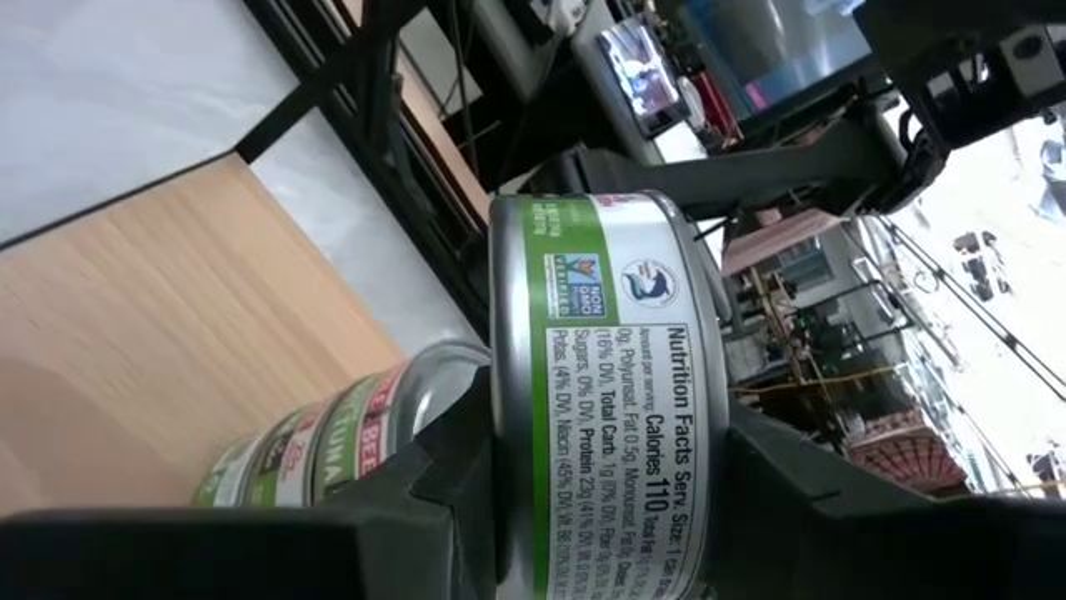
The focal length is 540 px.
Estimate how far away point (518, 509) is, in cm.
8.0
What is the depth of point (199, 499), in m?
0.17
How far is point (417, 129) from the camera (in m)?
0.50
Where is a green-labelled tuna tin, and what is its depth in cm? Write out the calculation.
Position in the image: (393, 402)
Opposite edges: (315, 469), (464, 343)
Apparent size = √((464 - 315)² + (469 - 343)²) = 195 px
Real size ≈ 5.3 cm
Depth = focal length · real size / apparent size = 540 · 5.3 / 195 = 14.7 cm
